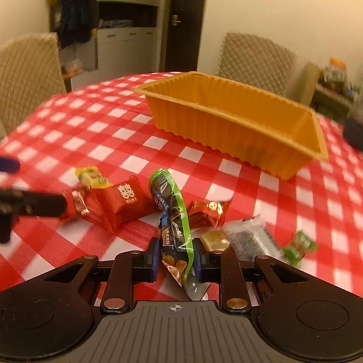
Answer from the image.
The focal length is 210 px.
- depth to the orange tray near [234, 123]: 237 millimeters
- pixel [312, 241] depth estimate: 175 millimeters
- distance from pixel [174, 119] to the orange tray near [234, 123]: 89 millimeters
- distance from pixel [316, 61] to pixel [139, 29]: 2283 millimeters
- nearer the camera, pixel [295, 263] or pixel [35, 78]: Pixel [295, 263]
